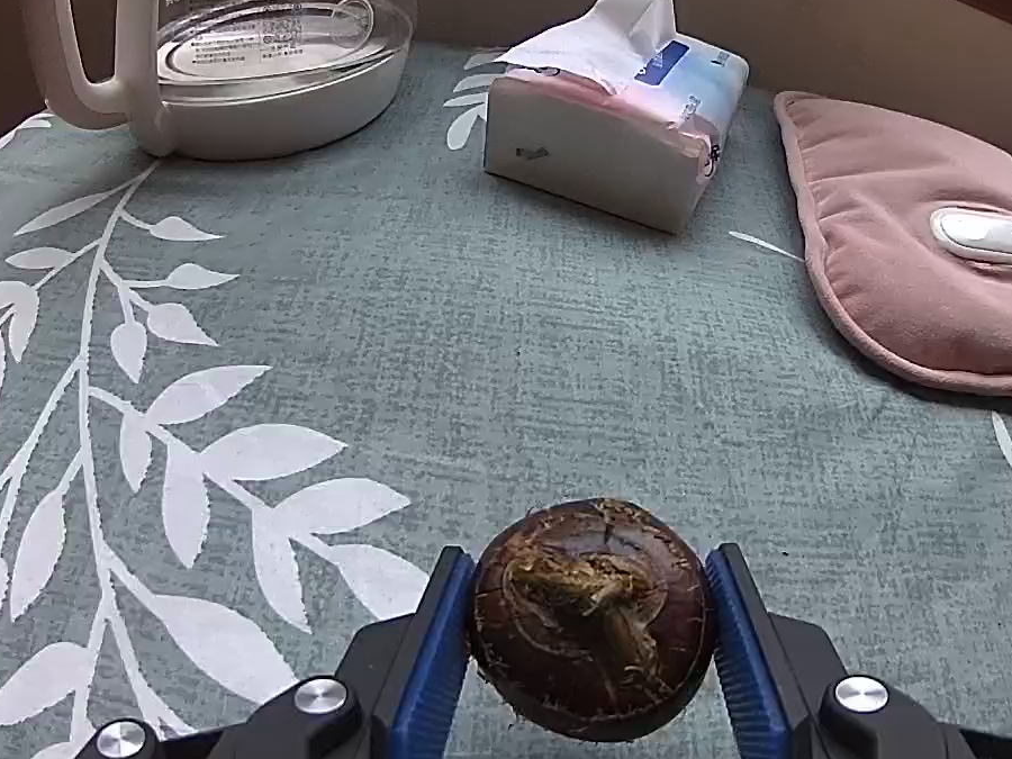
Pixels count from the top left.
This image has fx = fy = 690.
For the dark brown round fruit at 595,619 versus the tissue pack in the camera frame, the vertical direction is down.
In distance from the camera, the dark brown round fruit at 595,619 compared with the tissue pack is closer.
